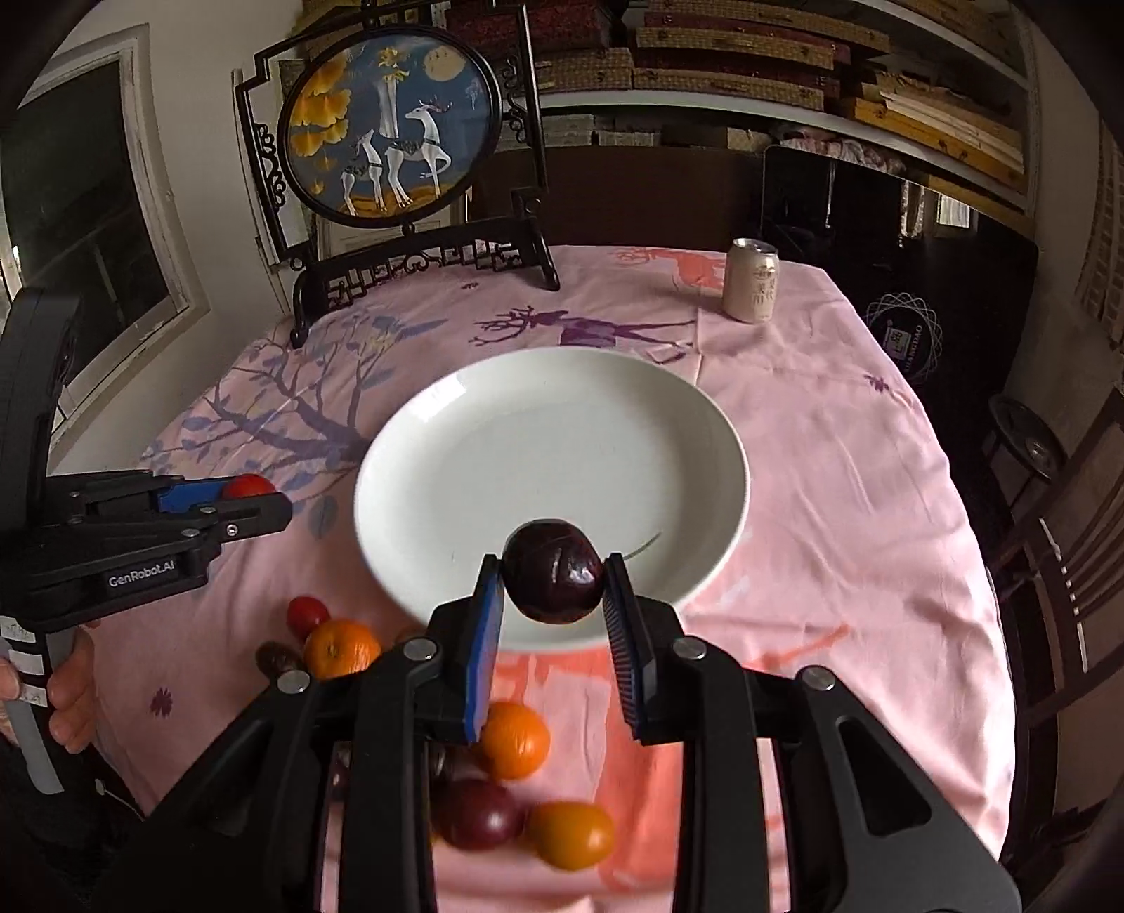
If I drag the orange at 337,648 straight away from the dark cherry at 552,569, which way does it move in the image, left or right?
Left
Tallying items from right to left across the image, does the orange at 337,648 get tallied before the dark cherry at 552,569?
No
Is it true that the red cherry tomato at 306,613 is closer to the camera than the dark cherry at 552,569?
No
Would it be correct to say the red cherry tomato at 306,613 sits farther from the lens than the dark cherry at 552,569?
Yes
